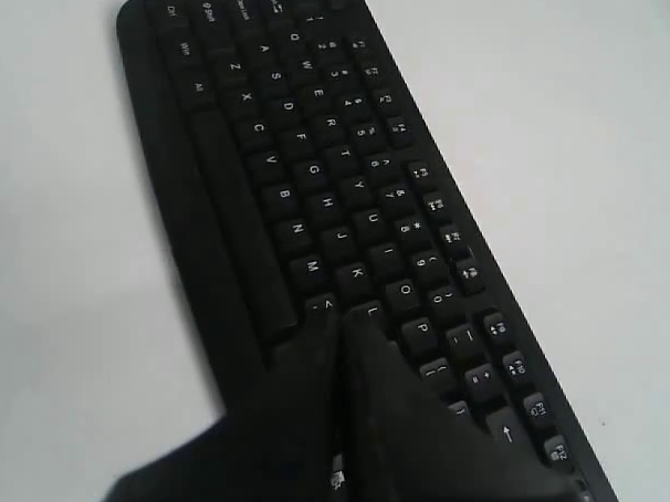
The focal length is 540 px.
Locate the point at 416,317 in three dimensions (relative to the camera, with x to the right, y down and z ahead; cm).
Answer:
(3.7, 3.0, 24.9)

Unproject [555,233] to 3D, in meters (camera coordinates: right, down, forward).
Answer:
(0.126, -0.010, 0.313)

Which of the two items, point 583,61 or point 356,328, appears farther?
point 583,61

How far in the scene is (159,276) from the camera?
9.55 inches

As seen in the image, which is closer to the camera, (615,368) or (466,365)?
(466,365)

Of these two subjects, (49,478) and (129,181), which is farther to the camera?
(129,181)

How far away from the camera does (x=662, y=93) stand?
38.4cm

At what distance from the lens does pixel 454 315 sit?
0.255 metres

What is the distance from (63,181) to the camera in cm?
24.7

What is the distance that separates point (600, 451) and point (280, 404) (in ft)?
0.810

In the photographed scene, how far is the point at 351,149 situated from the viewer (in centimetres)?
27.4

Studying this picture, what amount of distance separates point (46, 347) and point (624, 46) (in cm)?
41.1

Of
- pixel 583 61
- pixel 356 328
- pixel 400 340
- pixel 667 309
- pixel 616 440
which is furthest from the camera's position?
pixel 583 61

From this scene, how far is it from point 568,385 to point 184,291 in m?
0.194

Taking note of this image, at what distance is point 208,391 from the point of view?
231 mm

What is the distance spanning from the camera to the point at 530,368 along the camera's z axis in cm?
25.5

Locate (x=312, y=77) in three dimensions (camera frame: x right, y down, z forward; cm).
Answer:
(-1.2, -9.2, 28.5)

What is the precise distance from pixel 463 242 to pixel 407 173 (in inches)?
1.78

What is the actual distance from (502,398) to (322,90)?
0.174 meters

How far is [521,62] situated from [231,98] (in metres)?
0.204

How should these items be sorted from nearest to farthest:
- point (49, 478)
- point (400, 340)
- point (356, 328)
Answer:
1. point (356, 328)
2. point (49, 478)
3. point (400, 340)

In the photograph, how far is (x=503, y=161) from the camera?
323 millimetres

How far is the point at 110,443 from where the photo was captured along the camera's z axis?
0.705 feet
